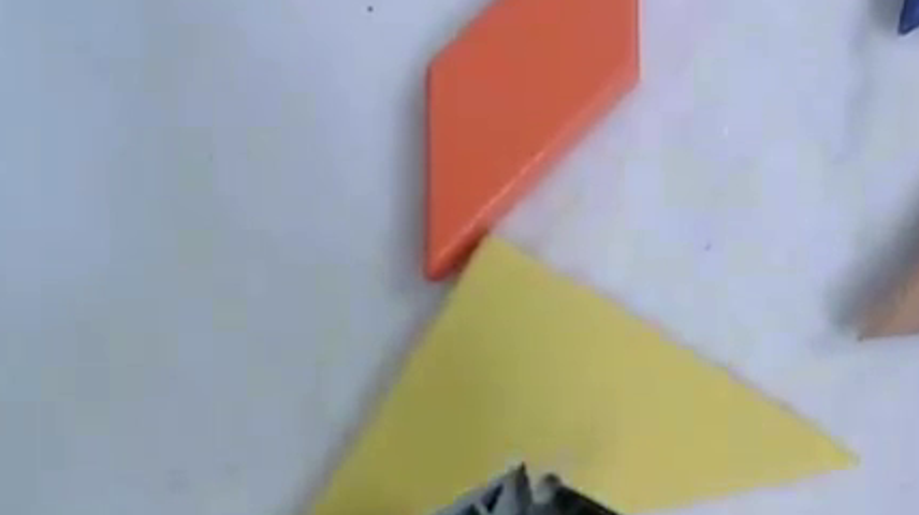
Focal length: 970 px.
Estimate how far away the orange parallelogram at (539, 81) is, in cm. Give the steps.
True size ≈ 2.6 cm
Edge pixels: (473, 17), (589, 129)
Apparent size = √((589 - 473)² + (129 - 17)²) = 161 px
Depth = focal length · true size / apparent size = 970 · 2.6 / 161 = 15.7 cm
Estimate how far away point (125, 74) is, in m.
0.165
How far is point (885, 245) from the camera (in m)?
0.155
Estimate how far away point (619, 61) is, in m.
0.151
